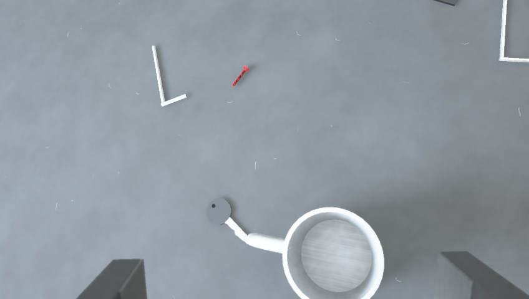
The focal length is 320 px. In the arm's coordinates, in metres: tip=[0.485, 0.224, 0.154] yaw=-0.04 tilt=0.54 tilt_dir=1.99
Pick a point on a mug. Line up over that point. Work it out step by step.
Mug: at (329, 255)
Where the gripper would land: (327, 260)
Gap right in the image ≈ 0.002 m
Gap up in the image ≈ 0.003 m
Image right, in the arm's axes = (cos(yaw), sin(yaw)) = (cos(-0.04), sin(-0.04)) = (0.999, -0.040)
Image up, in the arm's axes = (-sin(yaw), cos(yaw)) = (0.040, 0.999)
Move = gap right × image right + gap up × image up = 0.002 × (0.999, -0.040) + 0.003 × (0.040, 0.999) = (0.002, 0.003) m
New position = tip + move = (0.485, 0.224) + (0.002, 0.003) = (0.487, 0.227) m
Distance to move = √(0.002² + 0.003²) = 0.004 m
Lined up to begin with (within 0.02 m)? 0.004 < 0.02, so yes
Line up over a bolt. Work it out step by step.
Bolt: at (241, 75)
Where the gripper would land: (327, 260)
Gap right in the image ≈ -0.080 m
Gap up in the image ≈ 0.196 m
Image right, in the arm's axes = (cos(yaw), sin(yaw)) = (cos(-0.04), sin(-0.04)) = (0.999, -0.040)
Image up, in the arm's axes = (-sin(yaw), cos(yaw)) = (0.040, 0.999)
Move = gap right × image right + gap up × image up = -0.080 × (0.999, -0.040) + 0.196 × (0.040, 0.999) = (-0.072, 0.199) m
New position = tip + move = (0.485, 0.224) + (-0.072, 0.199) = (0.413, 0.423) m
Distance to move = √((-0.072)² + 0.199²) = 0.212 m
Lined up to begin with (within 0.02 m)? 0.212 ≥ 0.02, so no
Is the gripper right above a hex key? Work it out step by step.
Hex key: at (503, 38)
Where the gripper would land: (327, 260)
Gap right in the image ≈ 0.177 m
Gap up in the image ≈ 0.194 m
Image right, in the arm's axes = (cos(yaw), sin(yaw)) = (cos(-0.04), sin(-0.04)) = (0.999, -0.040)
Image up, in the arm's axes = (-sin(yaw), cos(yaw)) = (0.040, 0.999)
Move = gap right × image right + gap up × image up = 0.177 × (0.999, -0.040) + 0.194 × (0.040, 0.999) = (0.185, 0.187) m
New position = tip + move = (0.485, 0.224) + (0.185, 0.187) = (0.670, 0.411) m
Distance to move = √(0.185² + 0.187²) = 0.263 m
Lined up (within 0.02 m)? 0.263 ≥ 0.02, so no
